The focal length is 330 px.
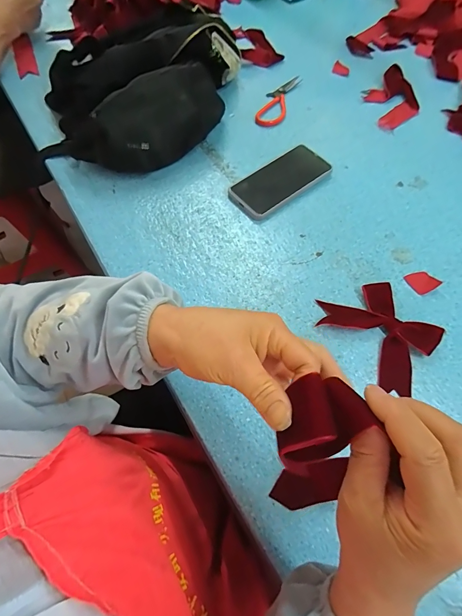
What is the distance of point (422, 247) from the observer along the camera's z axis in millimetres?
479

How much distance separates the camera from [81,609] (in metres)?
0.190

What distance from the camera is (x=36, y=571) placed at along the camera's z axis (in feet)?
0.621

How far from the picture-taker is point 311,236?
0.487 m

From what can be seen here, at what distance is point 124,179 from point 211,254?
0.678 feet

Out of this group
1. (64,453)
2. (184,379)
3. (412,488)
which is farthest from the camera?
(184,379)

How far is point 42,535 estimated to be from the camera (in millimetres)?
199

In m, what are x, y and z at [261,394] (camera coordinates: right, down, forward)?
(0.020, 0.056, 0.214)

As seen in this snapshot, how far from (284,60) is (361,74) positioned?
0.160 meters

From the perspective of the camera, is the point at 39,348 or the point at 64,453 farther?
the point at 39,348

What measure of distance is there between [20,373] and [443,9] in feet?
3.436

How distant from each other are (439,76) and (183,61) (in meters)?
0.511

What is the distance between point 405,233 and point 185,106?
37.9cm

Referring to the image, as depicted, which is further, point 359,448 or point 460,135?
point 460,135

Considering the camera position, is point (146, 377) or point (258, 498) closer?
point (146, 377)

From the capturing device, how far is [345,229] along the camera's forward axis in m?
0.493

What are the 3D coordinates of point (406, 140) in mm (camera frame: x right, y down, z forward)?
(308, -293, 581)

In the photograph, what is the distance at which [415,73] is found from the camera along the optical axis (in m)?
0.667

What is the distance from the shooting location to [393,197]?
52.2 cm

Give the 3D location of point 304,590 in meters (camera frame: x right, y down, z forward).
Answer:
(0.052, 0.197, 0.231)

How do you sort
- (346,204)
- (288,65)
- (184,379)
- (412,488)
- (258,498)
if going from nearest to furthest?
1. (412,488)
2. (258,498)
3. (184,379)
4. (346,204)
5. (288,65)

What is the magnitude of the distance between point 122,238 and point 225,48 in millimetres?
412

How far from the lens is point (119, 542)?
0.759 ft
